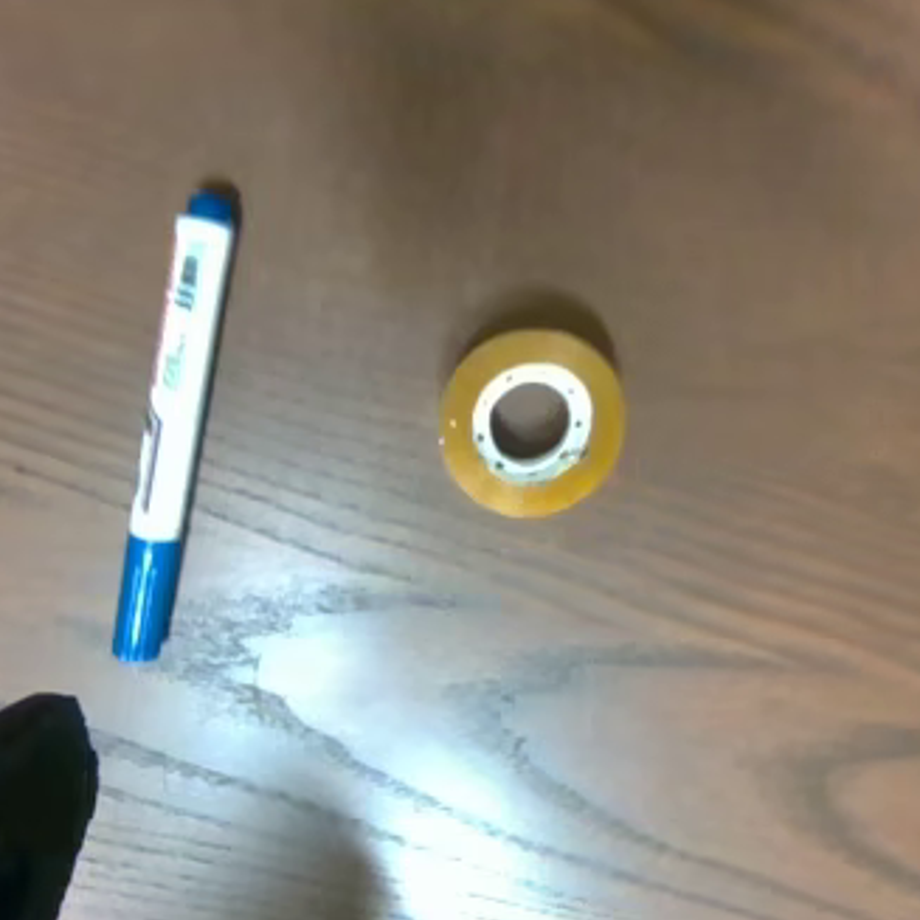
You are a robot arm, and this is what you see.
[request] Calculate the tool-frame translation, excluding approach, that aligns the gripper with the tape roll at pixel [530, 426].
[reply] Right by 7 mm, down by 53 mm
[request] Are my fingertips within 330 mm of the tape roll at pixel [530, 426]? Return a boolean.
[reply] True
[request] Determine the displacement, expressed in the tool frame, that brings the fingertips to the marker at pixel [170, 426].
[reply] Left by 96 mm, down by 43 mm, forward by 163 mm
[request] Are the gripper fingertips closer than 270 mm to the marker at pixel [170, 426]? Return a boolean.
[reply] True
